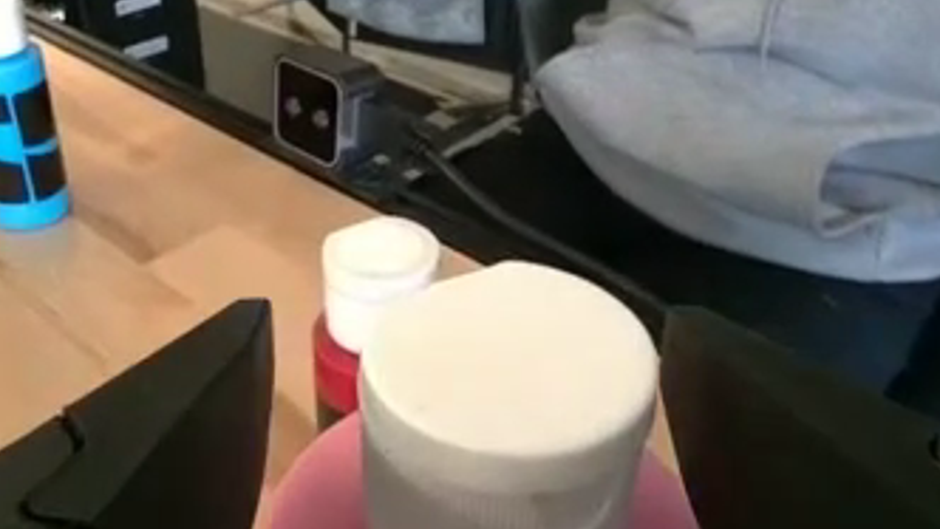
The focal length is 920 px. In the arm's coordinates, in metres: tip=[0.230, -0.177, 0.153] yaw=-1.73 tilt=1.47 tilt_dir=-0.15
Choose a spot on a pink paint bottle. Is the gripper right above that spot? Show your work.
Pink paint bottle: pixel (502, 507)
Spot straight below the gripper: (475, 362)
Gap right in the image ≈ 0.000 m
Gap up in the image ≈ -0.026 m
Image right, in the arm's axes = (cos(yaw), sin(yaw)) = (cos(-1.73), sin(-1.73)) = (-0.159, -0.987)
Image up, in the arm's axes = (-sin(yaw), cos(yaw)) = (0.987, -0.159)
Move = gap right × image right + gap up × image up = 0.000 × (-0.159, -0.987) + (-0.026) × (0.987, -0.159) = (-0.026, 0.004) m
Goal = tip + move = (0.230, -0.177) + (-0.026, 0.004) = (0.204, -0.173) m
Distance to move = √((-0.026)² + 0.004²) = 0.026 m
Lined up (within 0.02 m)? 0.026 ≥ 0.02, so no
